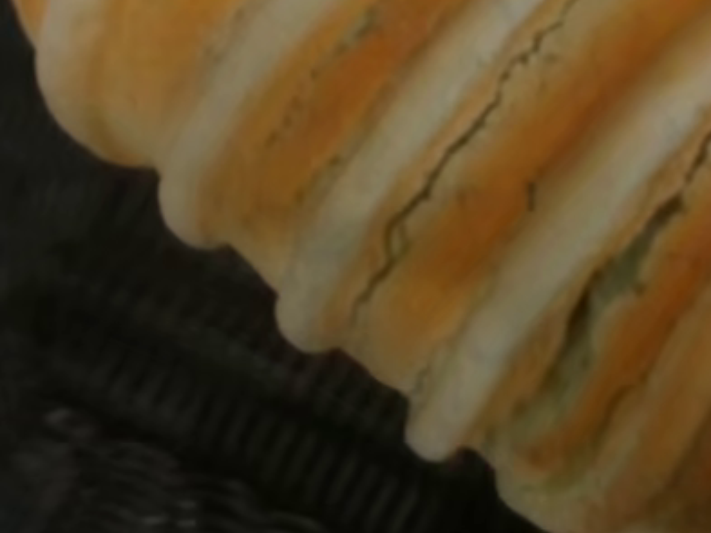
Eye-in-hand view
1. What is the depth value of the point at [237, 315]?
Depth: 28 cm.
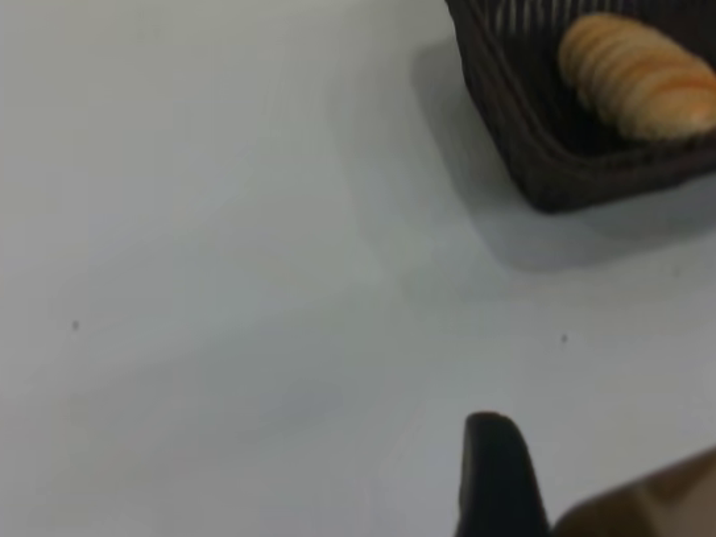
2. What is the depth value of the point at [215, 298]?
Depth: 51 cm.
